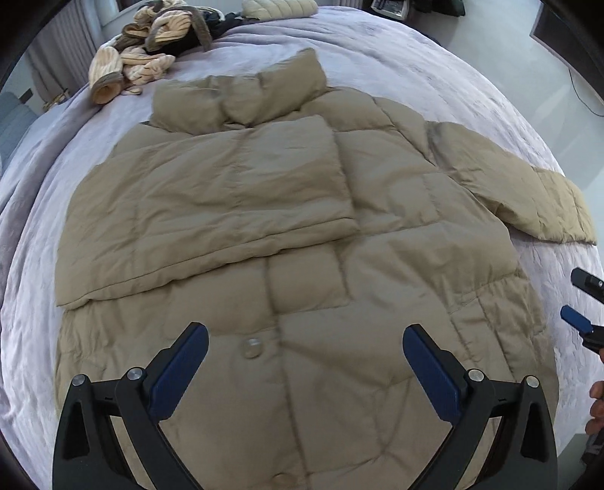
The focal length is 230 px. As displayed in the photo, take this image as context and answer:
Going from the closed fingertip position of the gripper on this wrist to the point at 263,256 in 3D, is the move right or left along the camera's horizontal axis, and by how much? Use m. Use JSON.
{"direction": "left", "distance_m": 0.030}

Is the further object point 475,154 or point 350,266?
point 475,154

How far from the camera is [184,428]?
120 mm

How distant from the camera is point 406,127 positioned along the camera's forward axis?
0.225 metres

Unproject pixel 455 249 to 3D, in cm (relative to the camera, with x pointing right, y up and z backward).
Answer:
(13.0, 0.7, -17.0)

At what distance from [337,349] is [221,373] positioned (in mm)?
83

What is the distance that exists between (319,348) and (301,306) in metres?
0.033

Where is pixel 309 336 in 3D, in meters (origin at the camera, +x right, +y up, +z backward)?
(0.004, -0.054, -0.154)

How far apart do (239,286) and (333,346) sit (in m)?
0.081

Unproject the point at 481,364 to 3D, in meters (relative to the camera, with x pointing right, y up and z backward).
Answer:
(0.143, -0.086, -0.133)

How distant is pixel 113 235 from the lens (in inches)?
6.39

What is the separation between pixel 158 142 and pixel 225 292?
19.5 cm

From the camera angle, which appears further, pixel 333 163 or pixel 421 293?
pixel 333 163

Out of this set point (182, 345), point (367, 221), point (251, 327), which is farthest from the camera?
point (367, 221)

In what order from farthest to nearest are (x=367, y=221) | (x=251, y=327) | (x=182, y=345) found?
(x=367, y=221), (x=251, y=327), (x=182, y=345)

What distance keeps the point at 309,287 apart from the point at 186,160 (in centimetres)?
16.2

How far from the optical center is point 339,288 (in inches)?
6.65

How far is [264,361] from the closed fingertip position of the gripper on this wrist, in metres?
0.048

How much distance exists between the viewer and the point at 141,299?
0.539 feet

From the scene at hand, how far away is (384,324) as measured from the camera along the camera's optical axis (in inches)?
6.05

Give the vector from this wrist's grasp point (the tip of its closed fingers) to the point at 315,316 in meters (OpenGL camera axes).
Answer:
(0.009, -0.007, -0.030)

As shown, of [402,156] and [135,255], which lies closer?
[135,255]

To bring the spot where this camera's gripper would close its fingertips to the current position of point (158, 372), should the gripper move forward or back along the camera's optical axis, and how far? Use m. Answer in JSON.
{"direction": "back", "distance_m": 0.066}

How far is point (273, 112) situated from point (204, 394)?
282mm

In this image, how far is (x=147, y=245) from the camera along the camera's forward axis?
162 mm

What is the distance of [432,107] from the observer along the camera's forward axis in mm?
294

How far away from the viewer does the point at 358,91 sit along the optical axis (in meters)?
0.248
